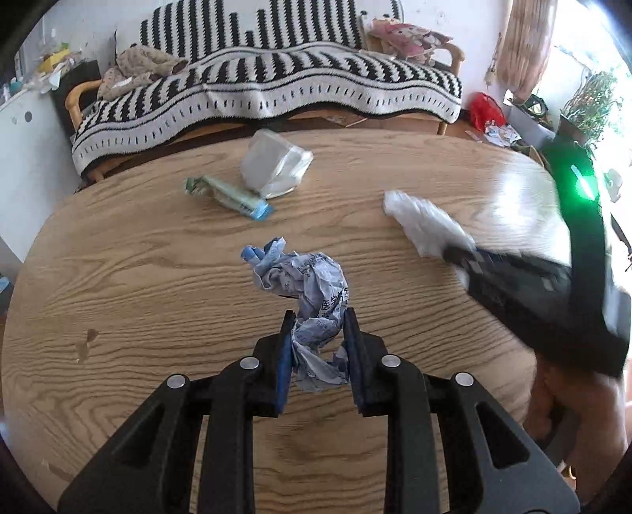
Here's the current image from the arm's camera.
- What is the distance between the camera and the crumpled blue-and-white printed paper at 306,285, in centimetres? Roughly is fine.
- 11cm
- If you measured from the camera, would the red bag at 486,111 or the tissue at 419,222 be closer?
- the tissue
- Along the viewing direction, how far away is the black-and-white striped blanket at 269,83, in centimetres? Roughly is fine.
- 62cm
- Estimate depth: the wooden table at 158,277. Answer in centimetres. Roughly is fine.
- 19cm
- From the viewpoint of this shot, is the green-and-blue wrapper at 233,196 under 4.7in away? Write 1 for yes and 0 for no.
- 0
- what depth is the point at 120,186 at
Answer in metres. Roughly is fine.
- 0.27m
